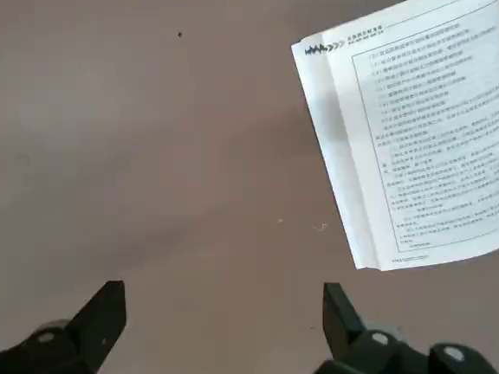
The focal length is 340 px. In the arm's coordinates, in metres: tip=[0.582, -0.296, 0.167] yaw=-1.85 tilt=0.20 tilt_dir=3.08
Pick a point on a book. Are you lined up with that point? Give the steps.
Book: pixel (411, 84)
Going straight down, the gripper lands at: (229, 173)
Gap right in the image: about 0.144 m
Gap up in the image: about 0.082 m
Image right, in the arm's axes = (cos(yaw), sin(yaw)) = (cos(-1.85), sin(-1.85)) = (-0.276, -0.961)
Image up, in the arm's axes = (-sin(yaw), cos(yaw)) = (0.961, -0.276)
Move = gap right * image right + gap up * image up = 0.144 * (-0.276, -0.961) + 0.082 * (0.961, -0.276) = (0.039, -0.161) m
Goal = tip + move = (0.582, -0.296) + (0.039, -0.161) = (0.621, -0.457) m
Length of the move = sqrt(0.039^2 + (-0.161)^2) = 0.166 m
Lined up (within 0.02 m)? 0.166 >= 0.02, so no
